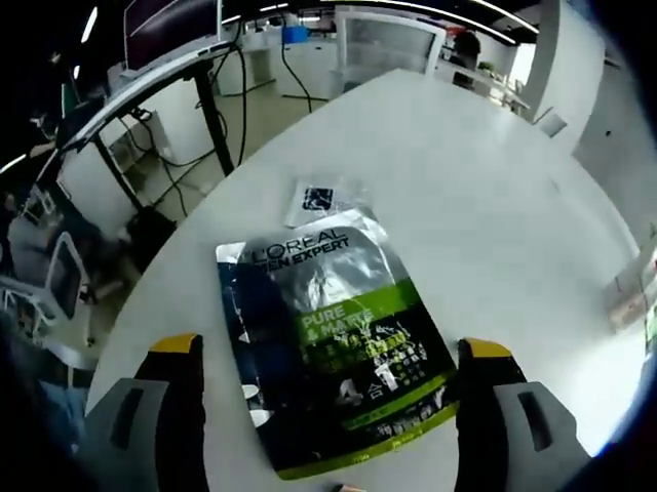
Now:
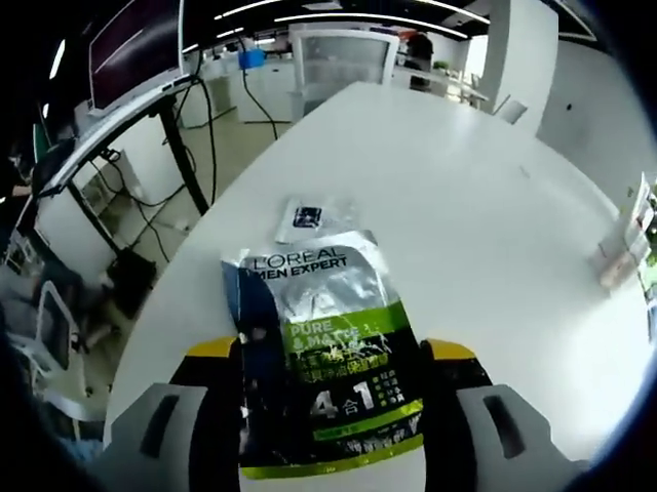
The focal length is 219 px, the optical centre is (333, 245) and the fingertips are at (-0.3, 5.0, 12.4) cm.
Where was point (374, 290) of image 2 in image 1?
[380, 268]
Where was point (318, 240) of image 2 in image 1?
[318, 222]
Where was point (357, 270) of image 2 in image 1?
[361, 249]
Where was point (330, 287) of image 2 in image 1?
[335, 271]
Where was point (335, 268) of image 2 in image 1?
[337, 250]
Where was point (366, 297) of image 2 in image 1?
[374, 277]
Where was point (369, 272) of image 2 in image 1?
[373, 250]
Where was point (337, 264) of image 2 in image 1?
[339, 246]
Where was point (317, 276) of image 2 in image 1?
[321, 260]
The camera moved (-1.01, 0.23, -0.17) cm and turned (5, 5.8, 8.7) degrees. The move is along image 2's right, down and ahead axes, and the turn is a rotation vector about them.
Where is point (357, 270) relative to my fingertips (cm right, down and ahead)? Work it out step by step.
Match in image 1: (361, 249)
Lens distortion: small
With the camera's turn undone = (361, 249) rotated by (-5, -5.8, -8.7) degrees = (341, 265)
Parallax in x = 341 - 357 = -16 px
Pixels from centre = 341 - 333 = 8 px
Depth = (focal length * move right - pixels from centre * move ahead) / parallax = (219 * (-1.01) - 8 * (-0.17)) / (-16) = (-221.19 - (-1.36)) / (-16) = -219.83 / (-16) = 13.7 cm
Right of the camera = (x - centre x) * depth / focal length = (357 - 333) * 13.7 / 219 = 1.5 cm
Down from the camera = (y - centre y) * depth / focal length = (270 - 245) * 13.7 / 219 = 1.6 cm
Offset = (right, down, depth) - fingertips = (1.5, 1.6, 13.7) - (-0.3, 5.0, 12.4) = (1.8, -3.4, 1.3) cm
If I closed now, would that point be between the fingertips? no
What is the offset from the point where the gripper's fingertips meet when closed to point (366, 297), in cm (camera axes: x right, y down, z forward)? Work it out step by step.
Match in image 1: (374, 277)
Lens distortion: too large to triangulate
Depth: about 13.3 cm
Right of the camera: about 2.1 cm
Down from the camera: about 3.3 cm
Offset = (right, down, depth) - fingertips = (2.1, 3.3, 13.3) - (-0.3, 5.0, 12.4) = (2.4, -1.7, 0.9) cm
If I closed now, would that point be between the fingertips? maybe
